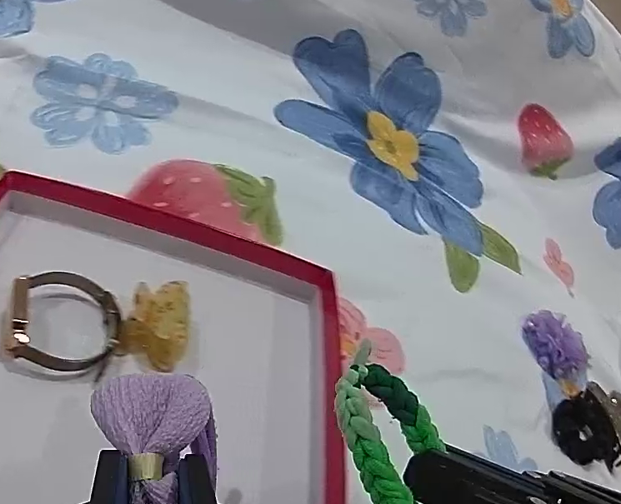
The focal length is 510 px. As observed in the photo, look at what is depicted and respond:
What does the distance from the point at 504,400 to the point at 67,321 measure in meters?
0.326

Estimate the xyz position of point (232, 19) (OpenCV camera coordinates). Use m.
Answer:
(-0.060, -0.228, 0.465)

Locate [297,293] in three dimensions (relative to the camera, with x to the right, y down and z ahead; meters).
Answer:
(-0.009, 0.026, 0.330)

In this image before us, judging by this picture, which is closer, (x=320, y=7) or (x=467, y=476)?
(x=467, y=476)

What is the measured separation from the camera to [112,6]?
0.398 metres

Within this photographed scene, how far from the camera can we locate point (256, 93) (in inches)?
18.31

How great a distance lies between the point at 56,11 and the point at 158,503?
410 mm

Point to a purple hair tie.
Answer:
(154, 428)

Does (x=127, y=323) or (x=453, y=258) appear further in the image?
(x=453, y=258)

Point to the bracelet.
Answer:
(58, 324)

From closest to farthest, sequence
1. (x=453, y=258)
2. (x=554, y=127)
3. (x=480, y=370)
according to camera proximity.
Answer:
(x=480, y=370)
(x=453, y=258)
(x=554, y=127)

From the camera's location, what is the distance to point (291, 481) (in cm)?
23.3

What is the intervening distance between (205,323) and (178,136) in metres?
0.166

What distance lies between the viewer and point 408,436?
173 mm

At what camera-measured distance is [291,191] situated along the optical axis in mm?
390

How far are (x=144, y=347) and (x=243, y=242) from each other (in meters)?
0.097

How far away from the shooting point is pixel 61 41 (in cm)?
36.2

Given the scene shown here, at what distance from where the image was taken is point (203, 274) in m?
0.306

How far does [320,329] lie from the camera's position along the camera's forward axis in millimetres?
307
